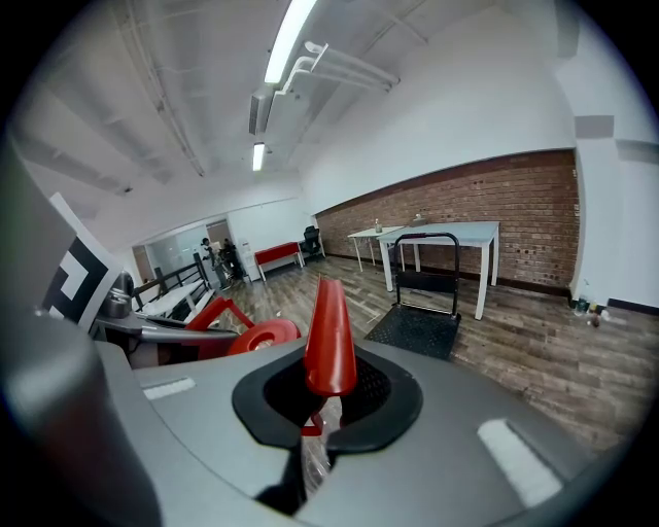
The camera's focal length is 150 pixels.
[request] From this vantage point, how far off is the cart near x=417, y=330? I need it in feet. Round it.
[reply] 3 ft
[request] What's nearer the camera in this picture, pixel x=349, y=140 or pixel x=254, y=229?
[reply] pixel x=349, y=140
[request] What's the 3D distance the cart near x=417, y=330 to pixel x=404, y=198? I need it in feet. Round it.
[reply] 6 ft
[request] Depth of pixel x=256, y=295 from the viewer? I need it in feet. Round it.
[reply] 10 ft
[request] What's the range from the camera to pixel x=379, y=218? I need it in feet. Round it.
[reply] 9 ft
